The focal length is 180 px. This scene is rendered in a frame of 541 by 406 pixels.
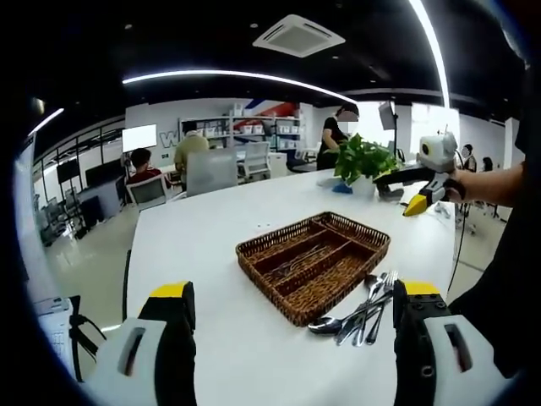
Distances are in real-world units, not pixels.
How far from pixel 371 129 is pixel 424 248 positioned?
5583mm

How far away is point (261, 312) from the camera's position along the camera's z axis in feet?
0.961

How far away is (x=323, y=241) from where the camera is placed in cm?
50.0

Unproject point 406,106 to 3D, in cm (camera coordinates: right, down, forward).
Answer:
(366.2, -309.3, 388.3)

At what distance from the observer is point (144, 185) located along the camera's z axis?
4.526ft

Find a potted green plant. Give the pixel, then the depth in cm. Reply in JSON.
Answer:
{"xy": [362, 161], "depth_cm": 79.4}

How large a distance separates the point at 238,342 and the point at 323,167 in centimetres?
173.5

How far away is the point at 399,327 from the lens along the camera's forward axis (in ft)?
0.202

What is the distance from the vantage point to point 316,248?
483 mm

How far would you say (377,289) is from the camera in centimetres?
32.7

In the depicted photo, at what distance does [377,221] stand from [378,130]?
5.350m

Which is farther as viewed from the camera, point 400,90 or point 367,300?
point 400,90

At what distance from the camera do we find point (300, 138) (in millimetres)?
5694

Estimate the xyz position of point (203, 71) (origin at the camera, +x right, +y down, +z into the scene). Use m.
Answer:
(-1.811, -2.912, 2.663)

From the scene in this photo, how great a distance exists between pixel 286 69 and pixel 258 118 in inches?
74.15

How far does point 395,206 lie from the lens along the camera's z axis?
2.532ft

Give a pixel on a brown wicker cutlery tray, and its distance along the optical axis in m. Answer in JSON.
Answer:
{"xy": [256, 246], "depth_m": 0.463}

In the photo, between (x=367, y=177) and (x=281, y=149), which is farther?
(x=281, y=149)

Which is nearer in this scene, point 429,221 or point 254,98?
point 429,221

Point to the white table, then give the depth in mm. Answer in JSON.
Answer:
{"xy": [211, 245], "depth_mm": 500}
